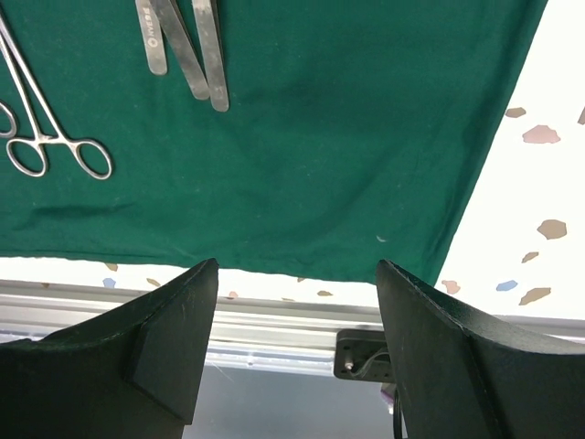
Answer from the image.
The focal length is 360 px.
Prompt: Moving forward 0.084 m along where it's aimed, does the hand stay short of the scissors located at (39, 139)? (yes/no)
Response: yes

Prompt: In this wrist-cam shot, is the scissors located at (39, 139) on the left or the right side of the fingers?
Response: Left, as far as I can tell.

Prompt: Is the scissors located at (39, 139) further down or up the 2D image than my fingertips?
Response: The scissors located at (39, 139) is further up in the 2D image.

